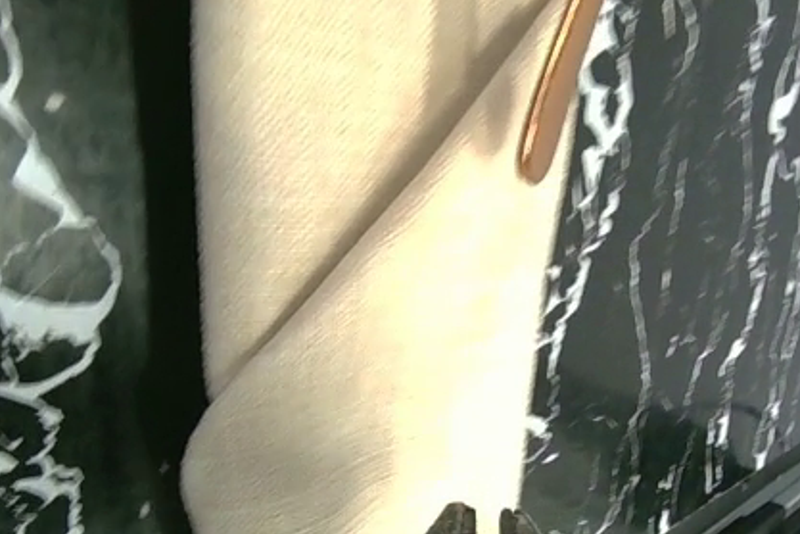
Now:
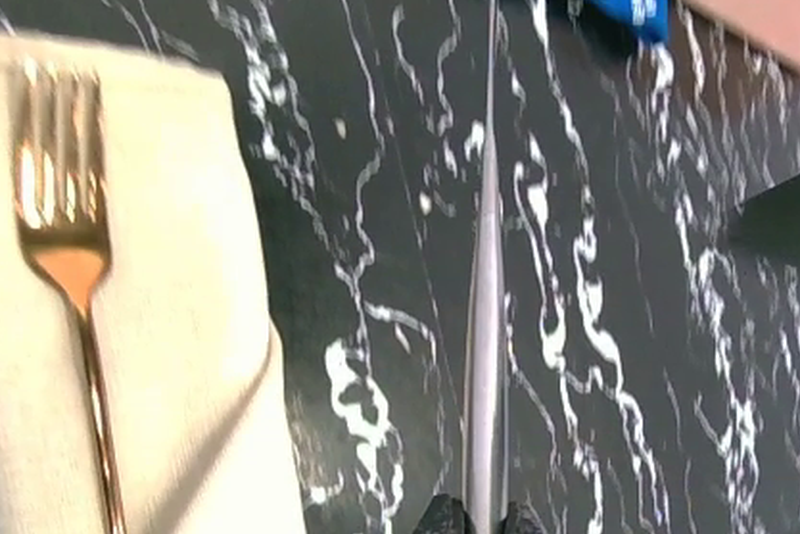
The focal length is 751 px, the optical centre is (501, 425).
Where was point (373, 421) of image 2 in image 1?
[610, 118]
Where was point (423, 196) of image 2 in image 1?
out of view
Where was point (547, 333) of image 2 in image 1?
[782, 89]
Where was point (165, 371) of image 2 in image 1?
out of view
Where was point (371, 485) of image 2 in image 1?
[584, 204]
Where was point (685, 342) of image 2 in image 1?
out of view
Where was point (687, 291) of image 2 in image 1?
out of view
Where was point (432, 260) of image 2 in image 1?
out of view
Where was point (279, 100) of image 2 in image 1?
out of view
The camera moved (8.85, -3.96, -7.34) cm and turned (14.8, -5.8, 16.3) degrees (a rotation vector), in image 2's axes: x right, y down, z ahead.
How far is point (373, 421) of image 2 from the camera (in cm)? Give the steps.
Match in image 1: (610, 118)
Lens distortion: small
Without the rotation = (610, 118) rotated by (-14.8, 5.8, -16.3) degrees = (618, 295)
Shift in x = 618 - 373 = 245 px
Pixels from centre = 618 - 501 = 117 px
Depth = (focal length * move right - pixels from centre * move ahead) / shift = (751 * 8.85 - 117 * (-7.34)) / 245 = (6646.35 - (-858.78)) / 245 = 7505.13 / 245 = 30.6 cm
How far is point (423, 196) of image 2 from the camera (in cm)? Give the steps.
Match in image 1: out of view, so can't triangulate
Depth by eye ≈ 33.6 cm
